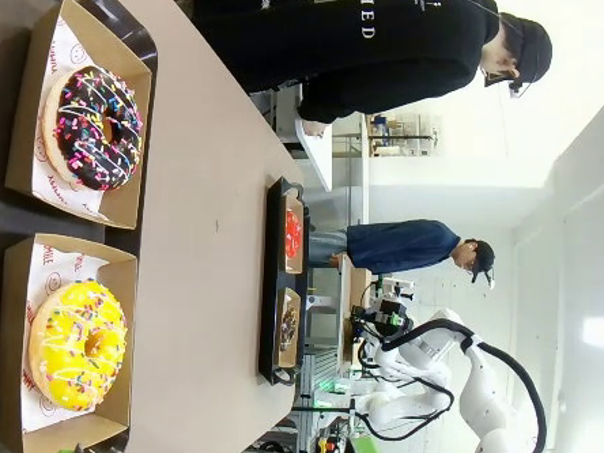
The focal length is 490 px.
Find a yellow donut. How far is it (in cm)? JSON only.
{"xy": [78, 328], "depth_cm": 32.2}
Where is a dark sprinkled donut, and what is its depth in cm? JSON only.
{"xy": [99, 124], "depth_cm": 32.6}
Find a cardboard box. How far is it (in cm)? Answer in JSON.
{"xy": [38, 445], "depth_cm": 30.7}
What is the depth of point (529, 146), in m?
4.02
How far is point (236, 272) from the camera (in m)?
0.74
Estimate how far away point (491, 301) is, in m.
4.27
